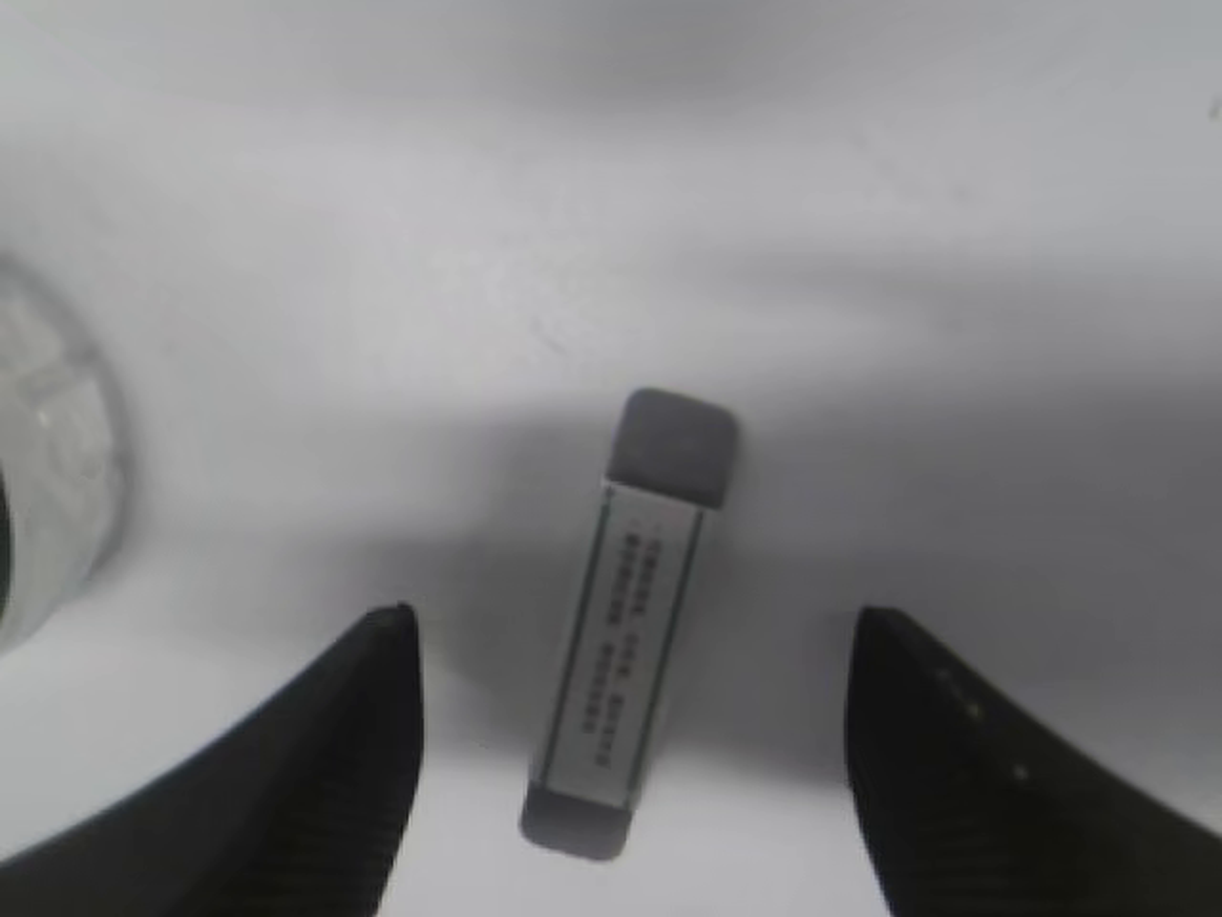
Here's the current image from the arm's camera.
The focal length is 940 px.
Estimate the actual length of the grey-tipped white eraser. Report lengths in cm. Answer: 6.5 centimetres
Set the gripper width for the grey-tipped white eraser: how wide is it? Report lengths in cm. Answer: 1.3 centimetres
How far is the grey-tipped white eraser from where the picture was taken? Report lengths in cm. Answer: 12.2 centimetres
